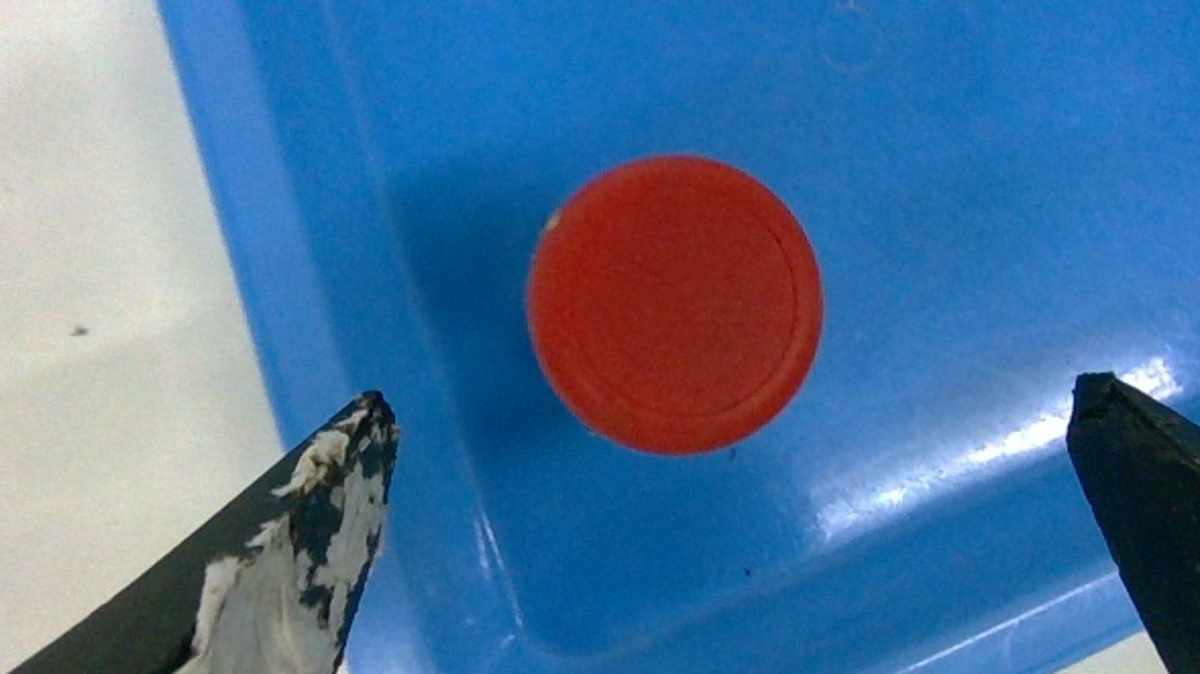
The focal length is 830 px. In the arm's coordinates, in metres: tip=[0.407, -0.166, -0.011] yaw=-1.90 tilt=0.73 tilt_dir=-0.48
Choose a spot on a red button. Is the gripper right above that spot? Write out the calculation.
Red button: pixel (673, 304)
Where the gripper would land: (734, 419)
Error right in the picture ≈ -0.008 m
Error up in the picture ≈ 0.015 m
Picture right, in the arm's axes = (cos(yaw), sin(yaw)) = (cos(-1.90), sin(-1.90)) = (-0.323, -0.946)
Picture up, in the arm's axes = (-sin(yaw), cos(yaw)) = (0.946, -0.323)
Move = error right × picture right + error up × picture up = -0.008 × (-0.323, -0.946) + 0.015 × (0.946, -0.323) = (0.017, 0.003) m
Goal = tip + move = (0.407, -0.166) + (0.017, 0.003) = (0.424, -0.163) m
Length of the move = √(0.017² + 0.003²) = 0.017 m
Lined up (within 0.02 m)? 0.017 < 0.02, so yes
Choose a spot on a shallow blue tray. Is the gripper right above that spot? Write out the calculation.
Shallow blue tray: pixel (1019, 90)
Where the gripper would land: (734, 419)
Error right in the picture ≈ 0.089 m
Error up in the picture ≈ 0.074 m
Picture right, in the arm's axes = (cos(yaw), sin(yaw)) = (cos(-1.90), sin(-1.90)) = (-0.323, -0.946)
Picture up, in the arm's axes = (-sin(yaw), cos(yaw)) = (0.946, -0.323)
Move = error right × picture right + error up × picture up = 0.089 × (-0.323, -0.946) + 0.074 × (0.946, -0.323) = (0.041, -0.108) m
Goal = tip + move = (0.407, -0.166) + (0.041, -0.108) = (0.448, -0.274) m
Length of the move = √(0.041² + (-0.108)²) = 0.116 m
Lined up (within 0.02 m)? 0.116 ≥ 0.02, so no
